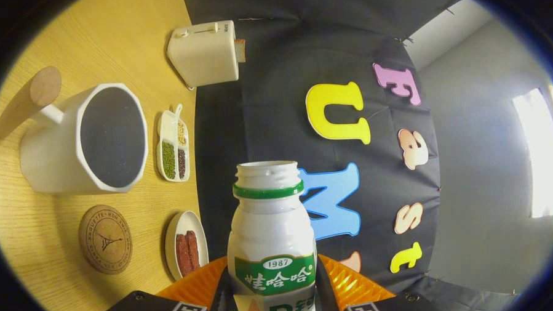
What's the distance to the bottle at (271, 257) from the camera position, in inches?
approximately 3.5 in
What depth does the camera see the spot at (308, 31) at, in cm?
approximately 99.8 cm
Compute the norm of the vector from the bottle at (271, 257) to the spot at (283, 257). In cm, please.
approximately 0.6 cm
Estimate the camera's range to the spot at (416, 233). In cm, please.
approximately 86.4 cm
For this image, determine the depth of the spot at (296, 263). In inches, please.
approximately 3.6 in
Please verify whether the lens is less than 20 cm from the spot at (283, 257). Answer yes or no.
yes
